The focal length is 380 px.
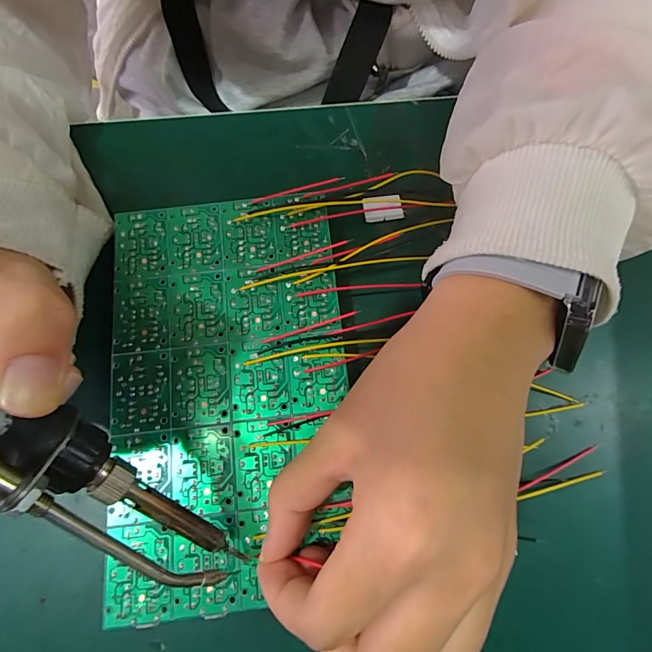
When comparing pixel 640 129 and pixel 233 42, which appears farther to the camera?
pixel 233 42

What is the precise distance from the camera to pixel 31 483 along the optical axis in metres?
0.09

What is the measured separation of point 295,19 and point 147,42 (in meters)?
0.12

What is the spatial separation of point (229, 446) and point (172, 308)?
68 millimetres

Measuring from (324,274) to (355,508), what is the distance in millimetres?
104

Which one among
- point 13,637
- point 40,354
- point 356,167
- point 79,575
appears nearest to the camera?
point 40,354

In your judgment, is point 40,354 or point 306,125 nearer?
point 40,354

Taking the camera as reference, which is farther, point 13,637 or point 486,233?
point 13,637

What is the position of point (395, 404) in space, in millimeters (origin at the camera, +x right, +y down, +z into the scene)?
(21, 24, 116)

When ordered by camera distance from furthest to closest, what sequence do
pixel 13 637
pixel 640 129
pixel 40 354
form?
pixel 13 637 → pixel 640 129 → pixel 40 354

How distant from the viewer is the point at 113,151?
0.21 metres

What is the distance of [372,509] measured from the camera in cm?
10.0

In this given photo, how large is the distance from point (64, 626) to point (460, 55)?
97.0cm

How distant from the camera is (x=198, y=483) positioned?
0.16m

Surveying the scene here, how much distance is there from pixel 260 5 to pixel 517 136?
20.7 cm

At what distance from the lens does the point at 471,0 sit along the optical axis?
25.0 centimetres

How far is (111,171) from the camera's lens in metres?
0.21

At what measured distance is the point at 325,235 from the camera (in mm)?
182

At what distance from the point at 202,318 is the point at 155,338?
0.02 m

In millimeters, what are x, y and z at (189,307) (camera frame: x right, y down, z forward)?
(-62, -8, 176)

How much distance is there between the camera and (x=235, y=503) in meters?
0.15

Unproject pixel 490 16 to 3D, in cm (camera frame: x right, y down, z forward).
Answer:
(9.5, -17.8, 22.0)

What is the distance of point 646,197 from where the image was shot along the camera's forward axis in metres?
0.15
